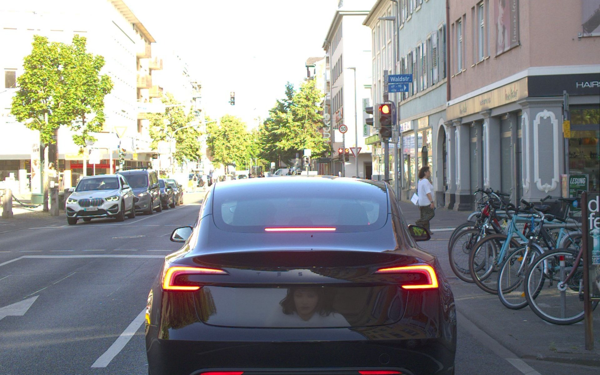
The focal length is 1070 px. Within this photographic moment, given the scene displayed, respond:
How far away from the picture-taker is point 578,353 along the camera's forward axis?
8.60 meters

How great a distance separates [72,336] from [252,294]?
4647mm

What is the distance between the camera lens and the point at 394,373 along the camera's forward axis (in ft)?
18.8

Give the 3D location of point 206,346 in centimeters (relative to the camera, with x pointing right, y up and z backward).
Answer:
(-49, -87, -577)

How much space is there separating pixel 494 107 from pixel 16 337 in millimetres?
24804

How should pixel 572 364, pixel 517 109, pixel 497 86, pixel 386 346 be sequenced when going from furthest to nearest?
pixel 497 86 → pixel 517 109 → pixel 572 364 → pixel 386 346

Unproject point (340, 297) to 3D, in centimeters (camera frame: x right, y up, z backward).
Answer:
(23, -61, -573)

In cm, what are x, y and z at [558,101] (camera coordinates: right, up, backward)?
(657, 207, -2702)

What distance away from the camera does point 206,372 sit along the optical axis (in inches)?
225

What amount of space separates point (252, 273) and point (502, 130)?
89.9ft

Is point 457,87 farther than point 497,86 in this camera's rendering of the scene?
Yes

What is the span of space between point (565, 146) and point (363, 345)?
2228 centimetres

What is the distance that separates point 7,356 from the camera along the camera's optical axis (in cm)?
880

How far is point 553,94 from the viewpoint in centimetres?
2705

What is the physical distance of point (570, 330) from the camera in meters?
9.90

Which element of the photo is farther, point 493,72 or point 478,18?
point 478,18

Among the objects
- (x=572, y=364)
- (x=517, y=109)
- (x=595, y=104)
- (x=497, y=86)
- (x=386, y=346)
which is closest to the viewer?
(x=386, y=346)

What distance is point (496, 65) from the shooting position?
32.6m

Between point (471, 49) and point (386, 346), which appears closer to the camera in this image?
point (386, 346)

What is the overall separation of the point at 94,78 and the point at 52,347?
4378 centimetres

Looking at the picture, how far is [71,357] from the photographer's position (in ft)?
28.7

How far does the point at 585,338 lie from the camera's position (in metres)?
9.52

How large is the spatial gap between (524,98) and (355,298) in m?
23.8
